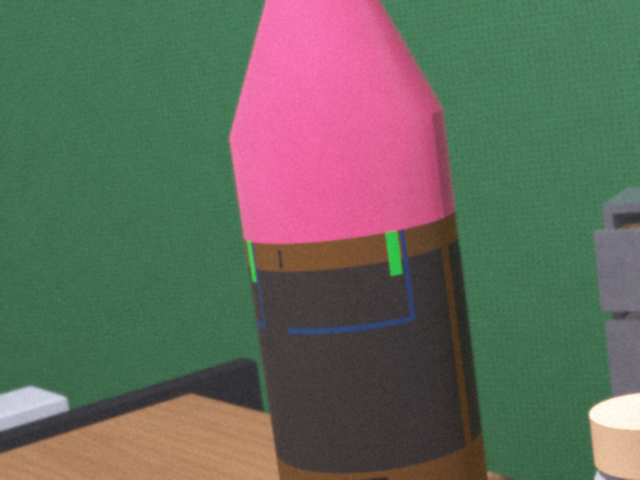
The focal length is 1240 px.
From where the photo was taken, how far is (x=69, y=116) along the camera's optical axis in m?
3.261

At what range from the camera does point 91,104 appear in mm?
3222

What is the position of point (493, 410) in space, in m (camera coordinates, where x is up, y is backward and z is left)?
(-0.396, -2.877, -0.402)

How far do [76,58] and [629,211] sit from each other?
1619 millimetres

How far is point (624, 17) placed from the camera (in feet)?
8.436

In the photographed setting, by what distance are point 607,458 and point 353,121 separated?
0.469 feet

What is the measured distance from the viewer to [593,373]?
2.750 meters

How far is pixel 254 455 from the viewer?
0.679m

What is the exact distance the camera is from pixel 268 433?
71.6 cm

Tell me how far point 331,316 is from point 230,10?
2646mm

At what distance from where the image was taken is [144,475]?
0.671 metres

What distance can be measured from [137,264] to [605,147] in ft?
4.184

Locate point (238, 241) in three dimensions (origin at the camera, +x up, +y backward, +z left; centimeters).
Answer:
(-0.4, -310.1, 20.4)

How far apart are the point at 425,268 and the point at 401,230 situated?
0.016 m

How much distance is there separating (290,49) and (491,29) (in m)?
2.357

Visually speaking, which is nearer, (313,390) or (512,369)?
(313,390)

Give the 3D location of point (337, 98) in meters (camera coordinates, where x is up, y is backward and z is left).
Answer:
(0.046, -0.404, -0.006)

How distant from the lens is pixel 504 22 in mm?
2687

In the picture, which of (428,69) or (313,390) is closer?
(313,390)

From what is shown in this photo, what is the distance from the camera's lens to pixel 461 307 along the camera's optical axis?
43.3cm

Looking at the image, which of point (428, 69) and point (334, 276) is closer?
point (334, 276)
